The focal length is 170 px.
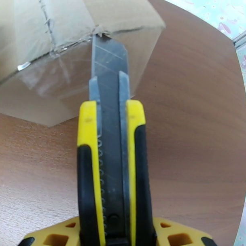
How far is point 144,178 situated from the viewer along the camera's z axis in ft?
0.213

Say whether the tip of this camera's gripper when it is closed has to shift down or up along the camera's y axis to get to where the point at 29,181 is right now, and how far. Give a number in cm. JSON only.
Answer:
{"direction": "down", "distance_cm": 2.6}

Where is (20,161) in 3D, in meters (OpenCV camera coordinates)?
(-0.146, 0.052, 0.206)

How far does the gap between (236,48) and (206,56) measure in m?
0.291

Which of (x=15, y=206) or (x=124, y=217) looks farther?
(x=15, y=206)

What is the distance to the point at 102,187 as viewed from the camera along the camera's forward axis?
6.8 cm

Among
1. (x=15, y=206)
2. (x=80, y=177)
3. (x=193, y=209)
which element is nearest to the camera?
(x=80, y=177)

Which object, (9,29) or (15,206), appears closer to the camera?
(9,29)

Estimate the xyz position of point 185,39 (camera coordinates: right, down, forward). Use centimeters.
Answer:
(15.2, -20.6, 35.4)

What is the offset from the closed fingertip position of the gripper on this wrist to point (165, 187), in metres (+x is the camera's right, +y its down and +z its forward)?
(0.070, 0.050, 0.174)

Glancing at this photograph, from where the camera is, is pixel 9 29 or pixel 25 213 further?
pixel 25 213

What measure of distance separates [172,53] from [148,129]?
17.9cm

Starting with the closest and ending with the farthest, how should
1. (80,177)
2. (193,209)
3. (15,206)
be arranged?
(80,177) < (15,206) < (193,209)

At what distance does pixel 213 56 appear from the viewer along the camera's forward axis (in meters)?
0.376

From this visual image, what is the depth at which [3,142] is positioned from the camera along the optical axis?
0.203 meters

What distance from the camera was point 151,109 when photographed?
281 millimetres

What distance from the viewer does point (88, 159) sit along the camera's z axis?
0.206 feet

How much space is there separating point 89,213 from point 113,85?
55mm

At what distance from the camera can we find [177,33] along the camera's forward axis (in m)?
0.349

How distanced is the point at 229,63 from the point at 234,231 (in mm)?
469

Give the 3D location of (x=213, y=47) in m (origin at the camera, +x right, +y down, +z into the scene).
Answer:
(0.251, -0.214, 0.386)

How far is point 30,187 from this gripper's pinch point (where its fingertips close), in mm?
180

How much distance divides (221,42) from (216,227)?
517 mm

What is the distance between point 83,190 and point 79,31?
76 millimetres

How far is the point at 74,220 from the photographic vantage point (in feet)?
0.246

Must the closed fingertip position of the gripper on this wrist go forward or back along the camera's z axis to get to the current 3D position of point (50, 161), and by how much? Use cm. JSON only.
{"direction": "forward", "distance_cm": 13.3}

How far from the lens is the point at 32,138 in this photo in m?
0.218
